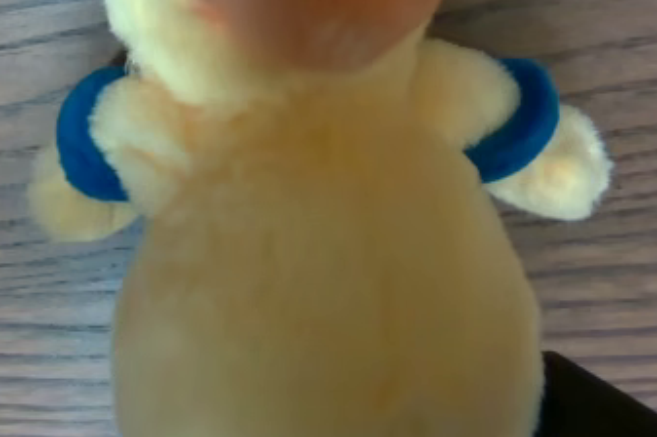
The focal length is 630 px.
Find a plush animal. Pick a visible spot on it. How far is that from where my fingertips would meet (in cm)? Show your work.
Where the fingertips would meet: pixel (240, 389), depth ≈ 9.5 cm
Plush animal: pixel (301, 131), depth ≈ 7.9 cm
Ahead = object depth - fingertip depth = 7.9 - 9.5 = -1.6 cm
Right of the fingertips ≈ 0.8 cm
Down from the fingertips ≈ -3.8 cm
Distance = sqrt(ahead^2 + right^2 + down^2) = sqrt((-1.6)^2 + 0.8^2 + (-3.8)^2) = 4.2 cm
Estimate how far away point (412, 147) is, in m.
0.081
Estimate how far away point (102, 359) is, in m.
0.160
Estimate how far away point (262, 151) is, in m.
0.080
